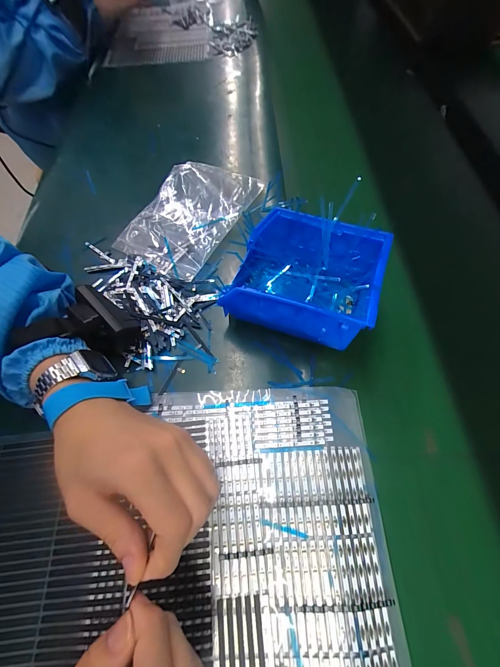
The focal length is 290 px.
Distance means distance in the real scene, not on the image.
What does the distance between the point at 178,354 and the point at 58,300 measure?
0.120 metres

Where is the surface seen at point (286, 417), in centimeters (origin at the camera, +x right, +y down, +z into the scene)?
(3.3, 7.7, 26.5)

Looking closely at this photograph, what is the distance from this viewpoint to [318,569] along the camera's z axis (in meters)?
0.213

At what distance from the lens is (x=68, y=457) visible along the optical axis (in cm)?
19.3

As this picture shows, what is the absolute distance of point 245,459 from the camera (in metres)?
0.250

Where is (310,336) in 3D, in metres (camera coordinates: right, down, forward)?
(0.061, 0.003, 0.297)

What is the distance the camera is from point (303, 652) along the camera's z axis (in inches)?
7.65

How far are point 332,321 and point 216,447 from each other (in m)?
0.148

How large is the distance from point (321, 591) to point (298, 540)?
3.3cm

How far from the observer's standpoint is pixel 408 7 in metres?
0.759

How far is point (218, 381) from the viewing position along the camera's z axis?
0.291 meters

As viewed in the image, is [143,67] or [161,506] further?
[143,67]

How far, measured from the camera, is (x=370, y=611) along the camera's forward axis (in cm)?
20.2

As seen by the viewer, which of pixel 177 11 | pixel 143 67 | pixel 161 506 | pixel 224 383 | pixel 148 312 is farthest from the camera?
pixel 177 11

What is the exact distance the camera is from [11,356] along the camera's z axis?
23.2 centimetres

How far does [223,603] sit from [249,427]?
12.2 centimetres

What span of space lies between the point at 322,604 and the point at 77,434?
206mm

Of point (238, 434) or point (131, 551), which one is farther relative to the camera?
point (238, 434)

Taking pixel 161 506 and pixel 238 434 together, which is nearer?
pixel 161 506

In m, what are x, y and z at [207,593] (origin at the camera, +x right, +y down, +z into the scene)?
(-0.031, 0.187, 0.210)

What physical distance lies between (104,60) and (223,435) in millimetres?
839

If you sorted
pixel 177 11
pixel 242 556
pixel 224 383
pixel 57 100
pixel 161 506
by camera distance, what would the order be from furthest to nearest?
pixel 177 11
pixel 57 100
pixel 224 383
pixel 242 556
pixel 161 506

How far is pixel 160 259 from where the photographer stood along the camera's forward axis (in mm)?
358
